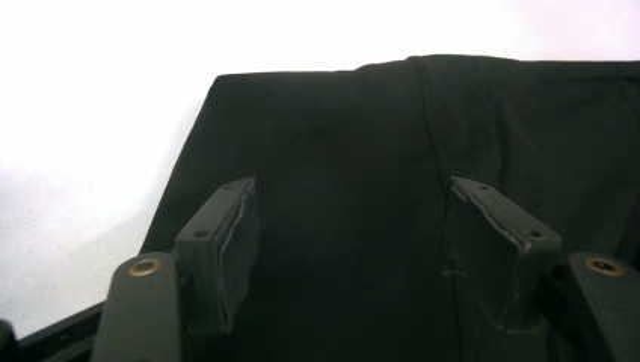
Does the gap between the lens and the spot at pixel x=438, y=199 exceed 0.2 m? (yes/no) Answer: no
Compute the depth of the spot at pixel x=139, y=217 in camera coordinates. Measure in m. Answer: 0.137 m
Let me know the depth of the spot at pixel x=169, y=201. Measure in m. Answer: 0.140 m
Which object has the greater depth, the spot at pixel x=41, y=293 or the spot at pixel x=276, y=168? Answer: the spot at pixel x=276, y=168
